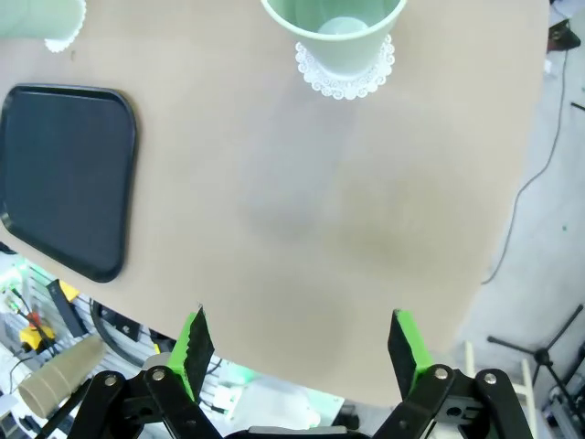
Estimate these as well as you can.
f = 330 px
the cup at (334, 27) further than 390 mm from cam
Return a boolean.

False

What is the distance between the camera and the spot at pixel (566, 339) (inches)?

~47.3 in

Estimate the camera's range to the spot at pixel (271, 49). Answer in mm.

~308 mm

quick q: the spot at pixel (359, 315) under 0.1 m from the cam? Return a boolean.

False

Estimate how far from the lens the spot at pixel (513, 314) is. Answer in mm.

~1219 mm

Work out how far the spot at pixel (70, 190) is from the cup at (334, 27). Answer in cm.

~39.9 cm

